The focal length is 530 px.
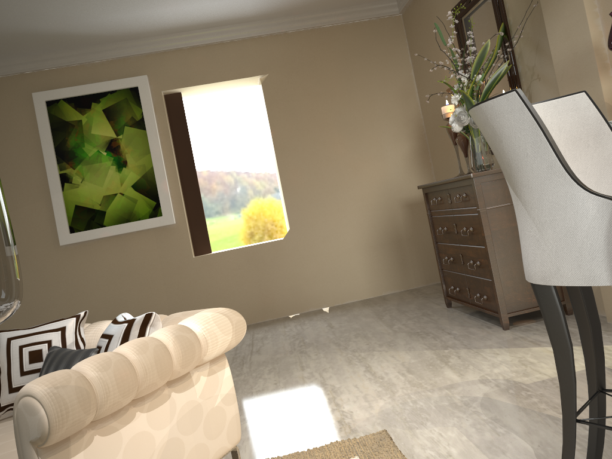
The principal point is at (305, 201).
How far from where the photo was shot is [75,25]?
3.70 metres

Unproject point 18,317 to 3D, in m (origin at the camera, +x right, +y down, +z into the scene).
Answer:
(-2.16, 0.87, 3.98)

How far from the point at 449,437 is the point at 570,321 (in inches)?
51.0

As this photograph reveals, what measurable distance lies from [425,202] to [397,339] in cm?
95

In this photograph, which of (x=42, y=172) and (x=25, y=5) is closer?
(x=25, y=5)

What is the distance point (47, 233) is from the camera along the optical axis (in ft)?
13.2

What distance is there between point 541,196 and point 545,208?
0.09 ft

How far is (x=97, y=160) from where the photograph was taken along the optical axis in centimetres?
406

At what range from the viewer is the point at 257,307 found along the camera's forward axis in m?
4.19

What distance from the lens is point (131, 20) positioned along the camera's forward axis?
12.4 ft

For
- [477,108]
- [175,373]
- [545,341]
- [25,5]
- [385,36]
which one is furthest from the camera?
[385,36]

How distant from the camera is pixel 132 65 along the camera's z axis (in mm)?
4169

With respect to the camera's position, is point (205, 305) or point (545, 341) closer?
point (545, 341)

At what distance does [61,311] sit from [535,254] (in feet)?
12.5

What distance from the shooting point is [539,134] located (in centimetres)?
104

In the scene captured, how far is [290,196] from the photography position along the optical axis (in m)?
4.26

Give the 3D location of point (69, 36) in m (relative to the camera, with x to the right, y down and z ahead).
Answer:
(-1.72, -1.20, 3.86)

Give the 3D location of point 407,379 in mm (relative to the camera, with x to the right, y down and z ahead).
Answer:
(431, 755, 2237)

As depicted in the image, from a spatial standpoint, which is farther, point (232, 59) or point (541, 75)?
point (232, 59)

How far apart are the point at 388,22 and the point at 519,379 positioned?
3.26 m

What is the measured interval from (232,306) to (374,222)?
133 cm

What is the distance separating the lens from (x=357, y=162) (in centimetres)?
434

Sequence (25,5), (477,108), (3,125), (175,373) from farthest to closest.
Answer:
(3,125) > (25,5) > (175,373) > (477,108)
